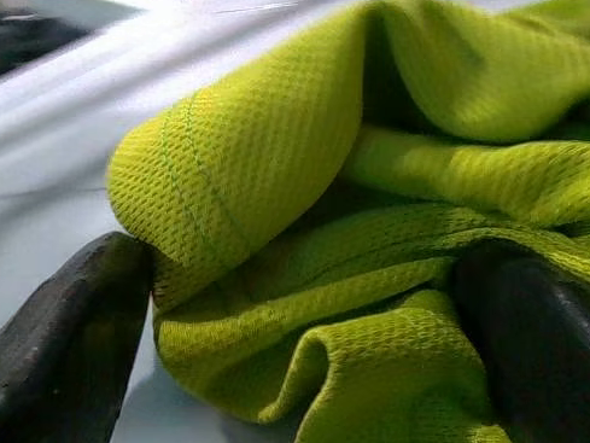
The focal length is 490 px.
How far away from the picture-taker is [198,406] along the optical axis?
0.094 meters

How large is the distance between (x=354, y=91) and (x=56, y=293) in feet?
0.196

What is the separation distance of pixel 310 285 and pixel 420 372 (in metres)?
0.026

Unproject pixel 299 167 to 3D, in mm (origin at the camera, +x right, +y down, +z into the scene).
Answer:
(1, -10, 87)

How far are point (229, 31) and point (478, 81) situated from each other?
0.135m

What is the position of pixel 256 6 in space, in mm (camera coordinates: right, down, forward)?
(-17, -93, 210)

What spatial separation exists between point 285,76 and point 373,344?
4.7cm

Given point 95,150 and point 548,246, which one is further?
point 95,150

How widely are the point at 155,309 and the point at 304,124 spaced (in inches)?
1.84

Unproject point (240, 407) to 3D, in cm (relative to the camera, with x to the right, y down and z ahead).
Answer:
(-1.0, 3.4, 8.8)

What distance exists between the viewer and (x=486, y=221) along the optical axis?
3.64 inches

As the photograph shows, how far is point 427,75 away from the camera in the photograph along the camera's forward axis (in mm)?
92

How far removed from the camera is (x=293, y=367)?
0.263 ft

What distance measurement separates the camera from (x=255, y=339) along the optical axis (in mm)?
88

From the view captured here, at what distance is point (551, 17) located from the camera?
11.1 centimetres

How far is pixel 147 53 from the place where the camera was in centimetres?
20.1

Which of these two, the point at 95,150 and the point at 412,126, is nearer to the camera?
the point at 412,126

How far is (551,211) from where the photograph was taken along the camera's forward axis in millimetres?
86

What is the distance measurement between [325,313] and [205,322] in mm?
23

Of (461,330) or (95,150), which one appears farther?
(95,150)

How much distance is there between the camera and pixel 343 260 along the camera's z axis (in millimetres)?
95
